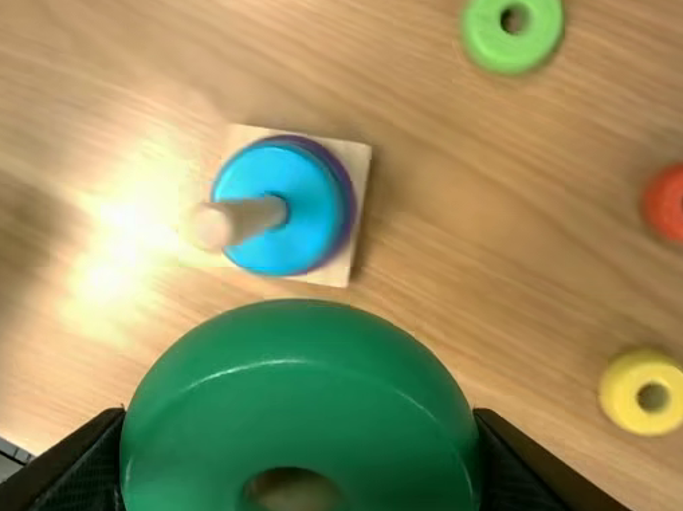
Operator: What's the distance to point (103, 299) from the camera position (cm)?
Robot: Estimated at 33.0cm.
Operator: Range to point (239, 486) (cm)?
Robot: Somewhere near 7.9cm.
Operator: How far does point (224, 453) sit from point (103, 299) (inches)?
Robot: 11.3in
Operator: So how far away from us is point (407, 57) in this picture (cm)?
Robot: 30.6cm.
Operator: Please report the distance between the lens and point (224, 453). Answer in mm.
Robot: Approximately 77mm.
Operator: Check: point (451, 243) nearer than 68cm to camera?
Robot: yes
